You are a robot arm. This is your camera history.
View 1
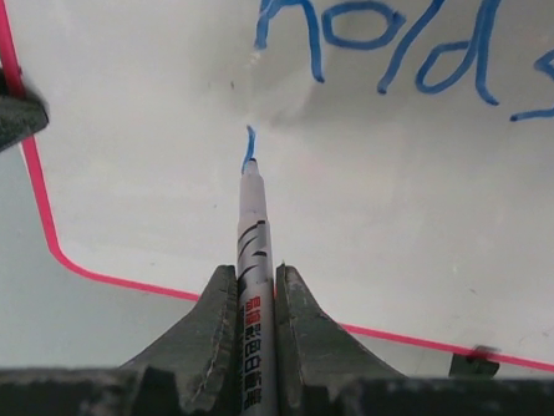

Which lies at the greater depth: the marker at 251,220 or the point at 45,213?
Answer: the point at 45,213
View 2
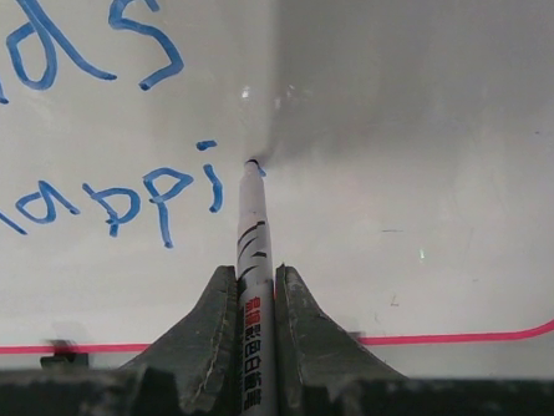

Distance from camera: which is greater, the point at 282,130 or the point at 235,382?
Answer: the point at 282,130
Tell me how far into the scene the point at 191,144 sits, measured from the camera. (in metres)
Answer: 0.183 meters
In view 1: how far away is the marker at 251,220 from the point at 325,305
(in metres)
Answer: 0.147 meters
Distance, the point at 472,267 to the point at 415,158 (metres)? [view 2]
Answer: 0.070 meters
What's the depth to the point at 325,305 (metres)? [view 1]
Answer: 0.288 meters
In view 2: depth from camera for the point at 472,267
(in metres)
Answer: 0.228 meters
